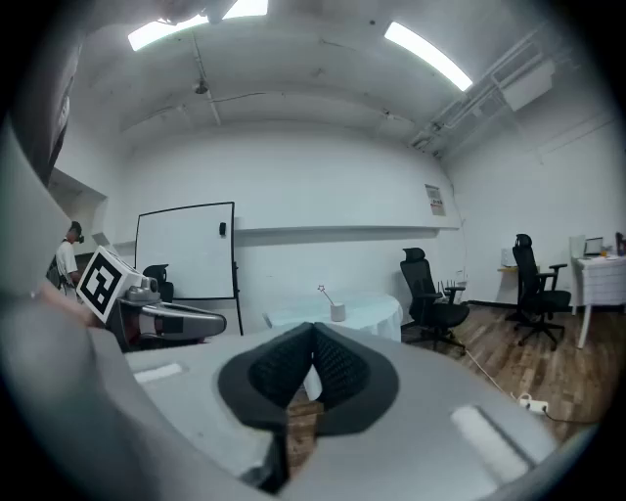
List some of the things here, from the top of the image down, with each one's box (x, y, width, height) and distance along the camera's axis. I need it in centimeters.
1. whiteboard: [135, 203, 100, 96]; 118.9 cm
2. black office chair: [400, 248, 70, 106]; 115.2 cm
3. white desk: [265, 292, 138, 107]; 81.1 cm

